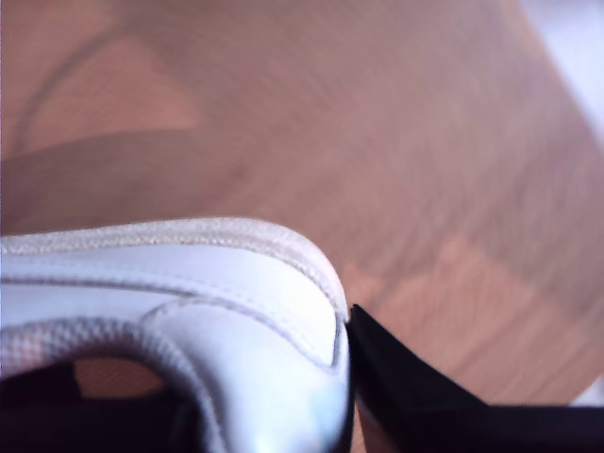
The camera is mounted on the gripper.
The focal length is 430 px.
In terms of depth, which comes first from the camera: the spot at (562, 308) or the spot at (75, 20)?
the spot at (75, 20)

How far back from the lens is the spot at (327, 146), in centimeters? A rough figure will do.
about 18 cm

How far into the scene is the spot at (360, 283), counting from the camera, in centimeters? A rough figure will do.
about 19 cm

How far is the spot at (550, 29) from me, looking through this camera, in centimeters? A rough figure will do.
about 19 cm

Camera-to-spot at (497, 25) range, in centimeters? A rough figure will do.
about 19 cm

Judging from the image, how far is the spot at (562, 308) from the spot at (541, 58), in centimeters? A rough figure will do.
about 11 cm

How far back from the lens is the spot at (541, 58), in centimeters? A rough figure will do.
about 19 cm

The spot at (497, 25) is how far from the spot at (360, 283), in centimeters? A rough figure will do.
about 13 cm

